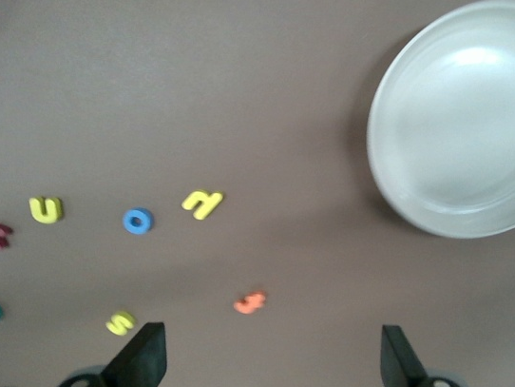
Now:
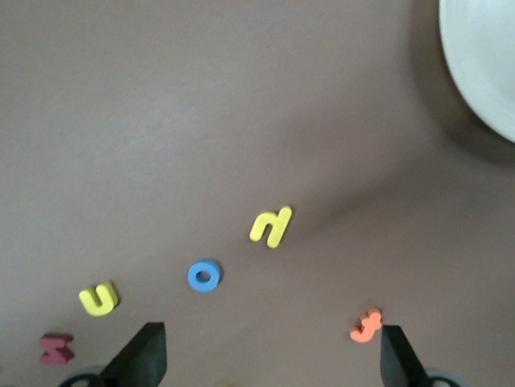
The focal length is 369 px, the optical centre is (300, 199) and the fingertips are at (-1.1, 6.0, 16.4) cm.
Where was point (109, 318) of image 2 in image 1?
[50, 227]
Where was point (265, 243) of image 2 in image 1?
[193, 214]
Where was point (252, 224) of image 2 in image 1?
[187, 196]
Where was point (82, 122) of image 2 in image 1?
[79, 68]
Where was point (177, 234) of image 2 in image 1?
[126, 182]
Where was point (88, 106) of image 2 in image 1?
[88, 58]
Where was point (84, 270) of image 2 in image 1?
[40, 182]
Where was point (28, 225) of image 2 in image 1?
[5, 131]
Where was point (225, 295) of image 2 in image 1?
[149, 241]
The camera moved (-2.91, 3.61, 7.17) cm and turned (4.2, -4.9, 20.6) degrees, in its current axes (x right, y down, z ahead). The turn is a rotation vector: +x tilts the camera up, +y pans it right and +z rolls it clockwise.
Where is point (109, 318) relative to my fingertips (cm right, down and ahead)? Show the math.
Same point in image 1: (50, 227)
Lens distortion: small, but there's too little parallax to triangulate reliably
Depth by eye ≈ 30.2 cm
Right of the camera ≈ -15.8 cm
Down from the camera ≈ 9.8 cm
From the fingertips = (right, down, depth) - fingertips = (-15.8, 9.8, 30.2) - (-1.1, 6.0, 16.4) = (-14.7, 3.8, 13.8) cm
Between the fingers? no
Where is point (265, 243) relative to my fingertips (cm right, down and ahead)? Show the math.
Same point in image 1: (193, 214)
Lens distortion: small
Without the rotation = (193, 214) rotated by (-4.2, 4.9, -20.6) degrees = (242, 271)
Shift in y = 271 - 243 = 28 px
Pixels from centre = 271 - 199 = 72 px
Depth = (focal length · move down - pixels from centre · move ahead) / shift = (369 · 3.61 - 72 · 7.17) / 28 = (1332.09 - 516.24) / 28 = 815.85 / 28 = 29.1 cm
Right of the camera = (x - centre x) · depth / focal length = (265 - 300) · 29.1 / 369 = -2.8 cm
Down from the camera = (y - centre y) · depth / focal length = (243 - 199) · 29.1 / 369 = 3.5 cm
From the fingertips = (right, down, depth) - fingertips = (-2.8, 3.5, 29.1) - (-1.1, 6.0, 16.4) = (-1.7, -2.5, 12.7) cm
Between the fingers? no
